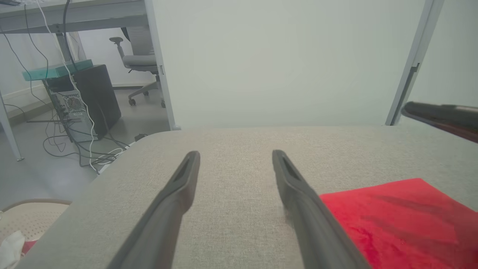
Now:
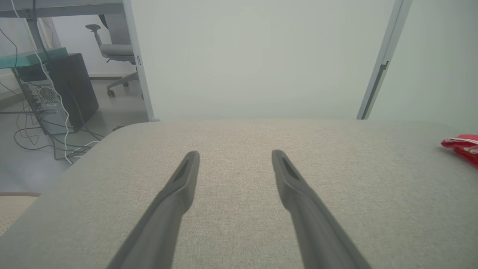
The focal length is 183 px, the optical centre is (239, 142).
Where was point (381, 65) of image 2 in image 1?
[412, 68]
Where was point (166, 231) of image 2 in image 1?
on the gripper
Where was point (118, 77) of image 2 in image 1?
[139, 87]
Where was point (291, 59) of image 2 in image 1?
[314, 64]
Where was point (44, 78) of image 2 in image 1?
[72, 89]
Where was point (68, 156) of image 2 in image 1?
[92, 163]
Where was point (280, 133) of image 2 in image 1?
[310, 142]
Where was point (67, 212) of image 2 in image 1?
[95, 226]
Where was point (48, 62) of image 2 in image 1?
[75, 74]
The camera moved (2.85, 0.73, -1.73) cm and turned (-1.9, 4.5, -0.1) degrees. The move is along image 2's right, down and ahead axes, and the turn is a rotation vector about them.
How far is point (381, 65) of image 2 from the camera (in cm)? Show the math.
Match in image 1: (412, 68)
Lens distortion: too large to triangulate
Estimated depth ≈ 75.4 cm
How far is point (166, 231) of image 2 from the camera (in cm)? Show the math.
Match in image 1: it moves with the camera, so can't triangulate
Estimated depth ≈ 6.3 cm
